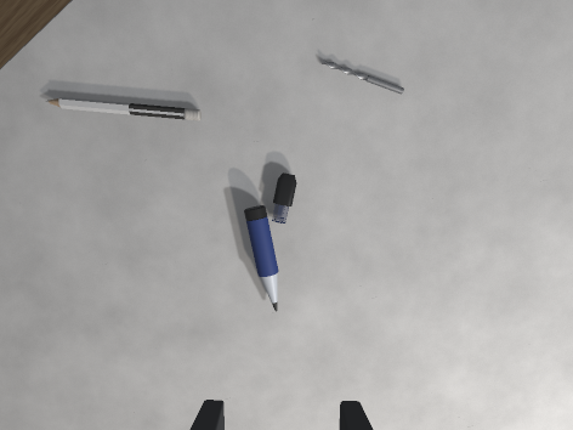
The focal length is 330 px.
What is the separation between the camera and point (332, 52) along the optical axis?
27.4 cm

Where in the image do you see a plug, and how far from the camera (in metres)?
(283, 197), 0.276 metres

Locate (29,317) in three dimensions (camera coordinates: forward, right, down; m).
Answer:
(0.297, -0.238, 0.096)

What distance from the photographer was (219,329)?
0.303 m

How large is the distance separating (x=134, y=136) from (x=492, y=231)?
1.039 ft

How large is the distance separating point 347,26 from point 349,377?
305 mm

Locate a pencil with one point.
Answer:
[126,108]

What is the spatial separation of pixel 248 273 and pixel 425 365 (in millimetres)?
192

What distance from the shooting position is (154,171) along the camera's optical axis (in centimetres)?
28.3

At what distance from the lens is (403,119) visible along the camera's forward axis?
0.282 meters

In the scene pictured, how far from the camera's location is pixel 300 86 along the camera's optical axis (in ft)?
0.907

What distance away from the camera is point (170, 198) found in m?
0.286

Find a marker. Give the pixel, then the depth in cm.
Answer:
(262,249), 27.5 cm

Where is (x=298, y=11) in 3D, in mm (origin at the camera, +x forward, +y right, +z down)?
(269, 8, -154)

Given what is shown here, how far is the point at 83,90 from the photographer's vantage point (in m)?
0.273

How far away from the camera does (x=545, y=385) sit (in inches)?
12.51
